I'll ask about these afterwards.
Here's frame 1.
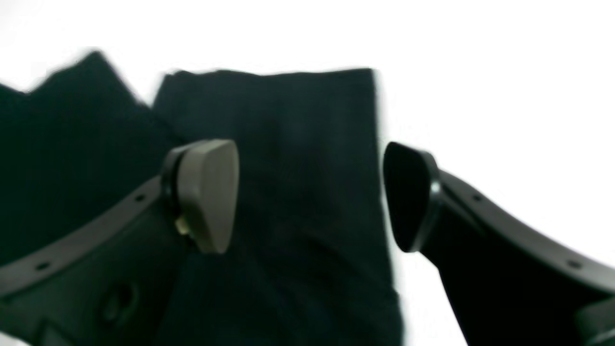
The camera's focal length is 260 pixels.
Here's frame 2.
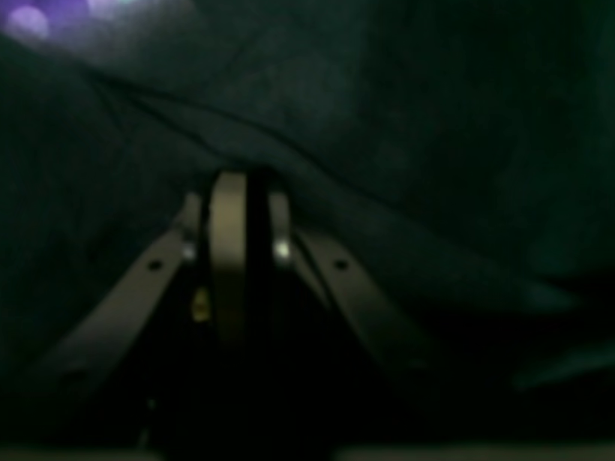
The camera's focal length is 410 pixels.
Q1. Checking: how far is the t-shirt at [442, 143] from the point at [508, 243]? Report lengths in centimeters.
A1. 3.2cm

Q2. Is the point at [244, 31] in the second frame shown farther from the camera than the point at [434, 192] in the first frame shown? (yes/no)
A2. yes

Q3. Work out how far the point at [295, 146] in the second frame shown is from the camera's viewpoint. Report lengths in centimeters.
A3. 10.9cm

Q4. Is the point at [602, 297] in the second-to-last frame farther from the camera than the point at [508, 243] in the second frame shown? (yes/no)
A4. no

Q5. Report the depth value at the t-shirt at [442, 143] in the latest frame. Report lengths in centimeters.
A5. 11.3cm

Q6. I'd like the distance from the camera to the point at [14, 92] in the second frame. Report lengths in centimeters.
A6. 10.2cm

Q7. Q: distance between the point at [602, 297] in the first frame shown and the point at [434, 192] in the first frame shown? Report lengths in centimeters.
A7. 3.7cm

